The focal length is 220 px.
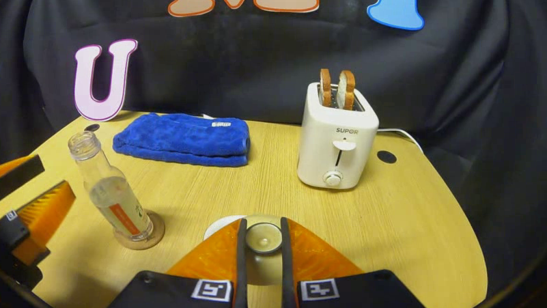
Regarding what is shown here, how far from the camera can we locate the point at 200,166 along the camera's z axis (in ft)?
1.48

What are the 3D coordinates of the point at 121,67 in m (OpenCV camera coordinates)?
(-0.465, -0.283, 0.501)

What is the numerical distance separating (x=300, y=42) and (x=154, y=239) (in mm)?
563

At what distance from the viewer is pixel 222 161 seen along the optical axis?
1.489 feet

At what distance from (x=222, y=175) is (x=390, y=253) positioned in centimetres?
35.4

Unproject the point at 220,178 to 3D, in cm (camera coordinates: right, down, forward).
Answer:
(-10.5, 5.7, 42.6)

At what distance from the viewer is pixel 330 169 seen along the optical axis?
377 mm

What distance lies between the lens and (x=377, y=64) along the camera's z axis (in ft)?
1.55

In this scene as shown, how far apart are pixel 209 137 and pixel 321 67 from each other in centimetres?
34.2

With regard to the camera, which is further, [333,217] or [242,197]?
[242,197]

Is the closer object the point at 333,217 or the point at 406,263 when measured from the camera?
the point at 406,263

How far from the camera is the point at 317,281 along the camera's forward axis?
7.8 centimetres

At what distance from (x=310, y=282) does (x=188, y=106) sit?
0.67 metres

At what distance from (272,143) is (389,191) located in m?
0.31

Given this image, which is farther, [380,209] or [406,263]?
[380,209]

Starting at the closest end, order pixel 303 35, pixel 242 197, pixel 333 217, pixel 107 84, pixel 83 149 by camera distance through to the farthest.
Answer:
1. pixel 83 149
2. pixel 333 217
3. pixel 242 197
4. pixel 303 35
5. pixel 107 84

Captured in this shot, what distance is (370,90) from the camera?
0.52 metres

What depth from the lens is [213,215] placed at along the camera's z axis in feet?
1.14

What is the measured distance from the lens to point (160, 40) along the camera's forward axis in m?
0.48

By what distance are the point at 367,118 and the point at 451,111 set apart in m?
0.43

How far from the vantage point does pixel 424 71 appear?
445 mm

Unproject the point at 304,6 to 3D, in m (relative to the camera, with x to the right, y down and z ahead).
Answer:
(0.079, -0.392, 0.406)

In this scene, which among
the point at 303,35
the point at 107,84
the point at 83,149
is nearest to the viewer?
the point at 83,149
